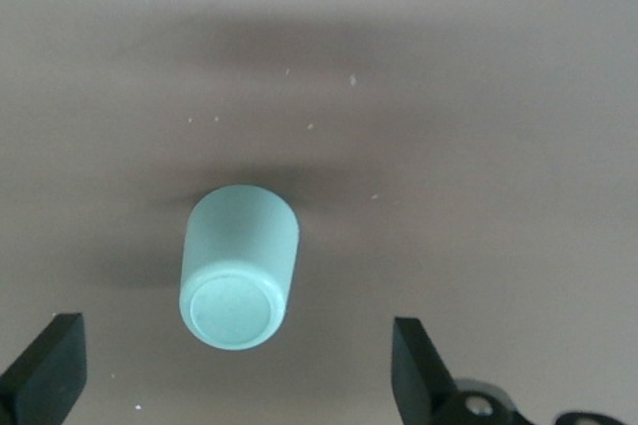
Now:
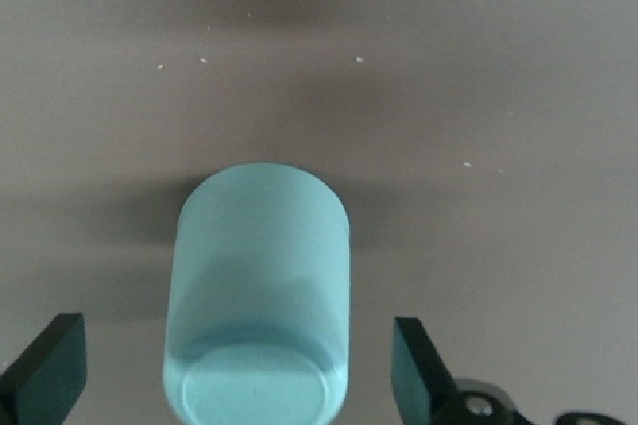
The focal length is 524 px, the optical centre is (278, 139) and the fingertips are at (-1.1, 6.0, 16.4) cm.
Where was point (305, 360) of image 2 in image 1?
[262, 291]
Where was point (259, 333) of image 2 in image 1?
[237, 274]
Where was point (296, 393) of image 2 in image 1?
[255, 312]
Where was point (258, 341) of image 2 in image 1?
[234, 277]
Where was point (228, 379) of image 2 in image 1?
[217, 300]
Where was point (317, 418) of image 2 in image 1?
[266, 328]
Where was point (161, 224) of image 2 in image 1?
[177, 220]
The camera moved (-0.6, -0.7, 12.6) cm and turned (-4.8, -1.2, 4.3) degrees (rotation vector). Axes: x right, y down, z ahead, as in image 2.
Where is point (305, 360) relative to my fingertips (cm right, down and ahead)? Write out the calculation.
Match in image 1: (262, 291)
Lens distortion: small
Corrected for the turn = (262, 291) rotated by (4.8, 1.2, -4.3) degrees = (283, 245)
Disparity in y = 245 - 360 = -115 px
Pixels from centre = 245 - 139 = 106 px
Depth = (focal length * move down - pixels from centre * move ahead) / disparity = (524 * (-0.7) - 106 * 12.6) / (-115) = (-366.8 - 1335.6) / (-115) = -1702.4 / (-115) = 14.8 cm
Right of the camera = (x - centre x) * depth / focal length = (305 - 278) * 14.8 / 524 = 0.8 cm
Down from the camera = (y - centre y) * depth / focal length = (360 - 139) * 14.8 / 524 = 6.2 cm
From the fingertips = (right, down, depth) - fingertips = (0.8, 6.2, 14.8) - (-1.1, 6.0, 16.4) = (1.9, 0.2, -1.6) cm
Would closing now pinch that exact spot? yes
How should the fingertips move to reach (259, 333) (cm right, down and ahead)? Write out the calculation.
Match in image 1: (237, 274)
Lens distortion: small
Corrected for the turn = (237, 274) rotated by (4.8, 1.2, -4.3) degrees = (257, 230)
Disparity in y = 230 - 333 = -103 px
Pixels from centre = 230 - 139 = 91 px
Depth = (focal length * move down - pixels from centre * move ahead) / disparity = (524 * (-0.7) - 91 * 12.6) / (-103) = (-366.8 - 1146.6) / (-103) = -1513.4 / (-103) = 14.7 cm
Right of the camera = (x - centre x) * depth / focal length = (259 - 278) * 14.7 / 524 = -0.5 cm
Down from the camera = (y - centre y) * depth / focal length = (333 - 139) * 14.7 / 524 = 5.4 cm
From the fingertips = (right, down, depth) - fingertips = (-0.5, 5.4, 14.7) - (-1.1, 6.0, 16.4) = (0.6, -0.6, -1.7) cm
Would closing now pinch that exact spot? yes
